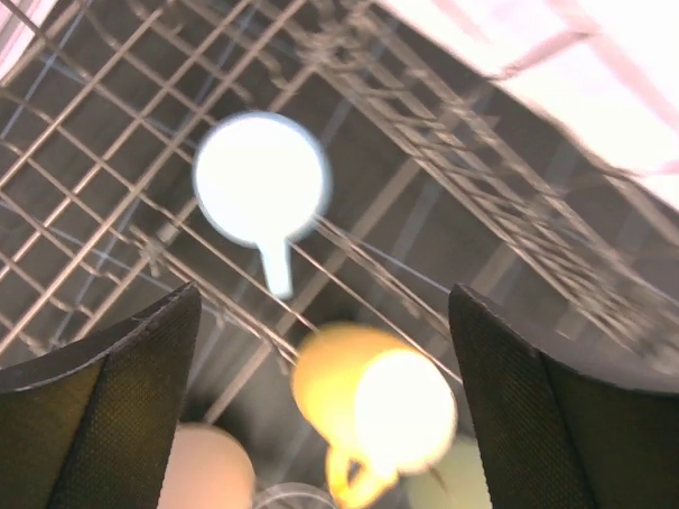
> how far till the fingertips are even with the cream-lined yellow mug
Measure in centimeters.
0.5
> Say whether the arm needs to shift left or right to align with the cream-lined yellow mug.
right
